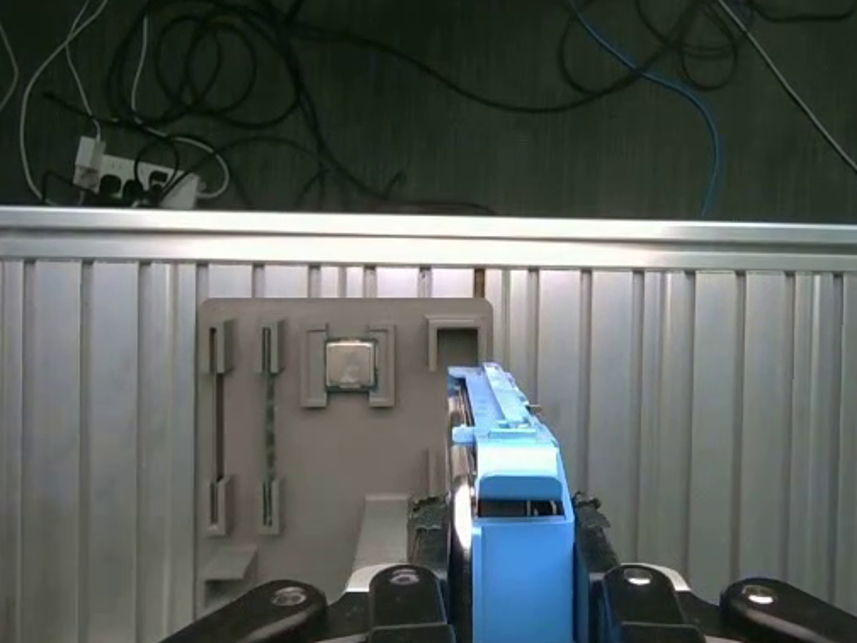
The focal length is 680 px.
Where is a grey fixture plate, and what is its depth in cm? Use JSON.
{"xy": [330, 458], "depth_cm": 47.6}
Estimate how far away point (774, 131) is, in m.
1.355
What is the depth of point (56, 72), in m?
1.266
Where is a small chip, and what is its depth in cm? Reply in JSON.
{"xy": [351, 363], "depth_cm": 46.6}
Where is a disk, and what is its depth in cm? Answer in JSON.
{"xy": [504, 458], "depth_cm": 14.1}
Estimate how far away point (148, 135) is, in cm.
127.4
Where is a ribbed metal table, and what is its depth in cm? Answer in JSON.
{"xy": [747, 426], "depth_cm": 50.8}
